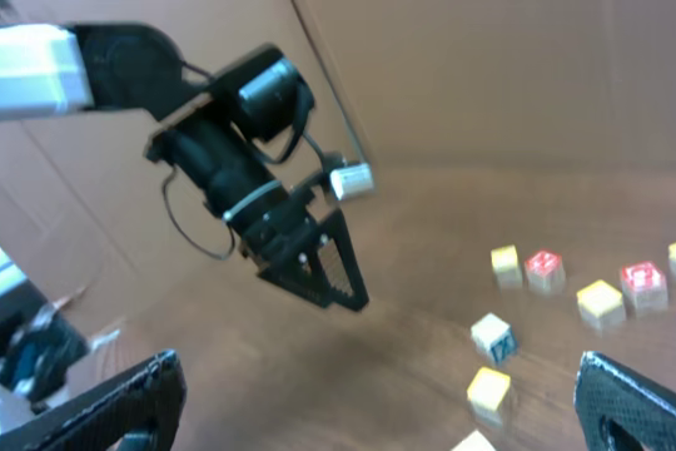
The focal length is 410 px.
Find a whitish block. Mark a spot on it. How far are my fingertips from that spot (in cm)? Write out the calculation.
Where the fingertips would meet: at (377, 373), depth ~ 9.5 cm
Whitish block: at (491, 331), depth ~ 40.6 cm
Ahead = object depth - fingertip depth = 40.6 - 9.5 = 31.1 cm
Right of the fingertips ~ 11.3 cm
Down from the fingertips ~ 7.3 cm
Straight-line distance = sqrt(ahead**2 + right**2 + down**2) = sqrt(31.1**2 + 11.3**2 + 7.3**2) = 33.9 cm
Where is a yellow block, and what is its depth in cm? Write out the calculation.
Position in the image: (600, 296)
Edge pixels: (583, 306), (616, 289)
Span in pixels = sqrt((616 - 583)**2 + (306 - 289)**2) = 37 px
Actual span ~ 3.7 cm
Distance from the camera = focal length * actual span / span in pixels = 410 * 3.7 / 37 = 41.0 cm
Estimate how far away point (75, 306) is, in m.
0.89
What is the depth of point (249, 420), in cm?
47.3
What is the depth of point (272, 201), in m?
0.32
